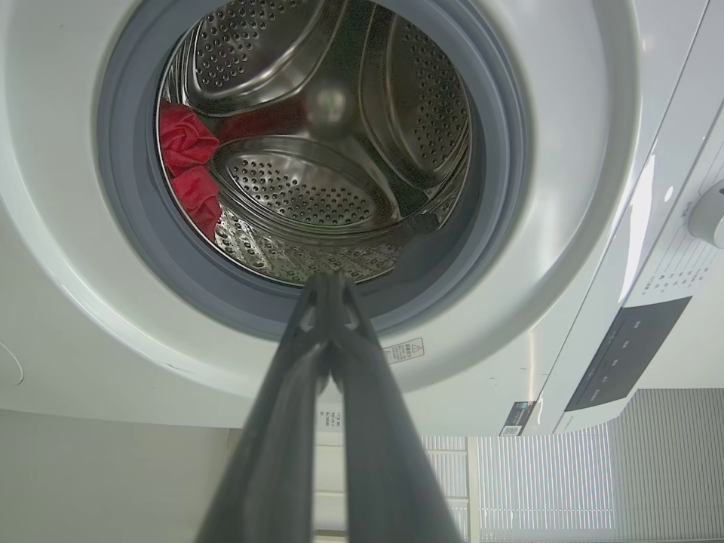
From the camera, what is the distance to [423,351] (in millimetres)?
408

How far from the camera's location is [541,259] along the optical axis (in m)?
0.34

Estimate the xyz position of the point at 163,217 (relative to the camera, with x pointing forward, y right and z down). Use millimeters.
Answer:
(354, -197, -53)

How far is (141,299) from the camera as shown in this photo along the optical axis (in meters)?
0.37

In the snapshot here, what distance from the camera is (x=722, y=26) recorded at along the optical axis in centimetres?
23.4

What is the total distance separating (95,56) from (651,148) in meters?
0.41

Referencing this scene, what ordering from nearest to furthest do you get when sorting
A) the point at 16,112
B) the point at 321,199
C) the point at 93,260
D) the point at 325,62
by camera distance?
the point at 16,112 → the point at 93,260 → the point at 325,62 → the point at 321,199

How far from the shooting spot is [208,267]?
15.43 inches

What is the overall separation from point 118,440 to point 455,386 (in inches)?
31.60

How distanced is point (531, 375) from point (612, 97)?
271 mm

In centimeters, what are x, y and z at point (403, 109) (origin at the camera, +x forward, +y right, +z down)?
(62.7, 6.9, -27.4)

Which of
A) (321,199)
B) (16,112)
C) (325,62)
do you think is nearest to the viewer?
(16,112)

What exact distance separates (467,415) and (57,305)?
451mm

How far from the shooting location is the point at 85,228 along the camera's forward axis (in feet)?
1.06

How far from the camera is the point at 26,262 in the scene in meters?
0.32

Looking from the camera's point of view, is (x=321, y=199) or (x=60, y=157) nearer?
(x=60, y=157)

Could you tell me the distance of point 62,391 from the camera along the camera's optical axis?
0.42 metres

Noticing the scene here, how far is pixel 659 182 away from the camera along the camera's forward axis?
0.29 metres

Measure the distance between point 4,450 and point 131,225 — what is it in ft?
1.64

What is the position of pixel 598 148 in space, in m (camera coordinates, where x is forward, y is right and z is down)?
(0.287, 0.178, -0.093)

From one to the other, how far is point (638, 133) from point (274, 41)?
52.9cm

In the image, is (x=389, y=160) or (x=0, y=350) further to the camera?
(x=389, y=160)
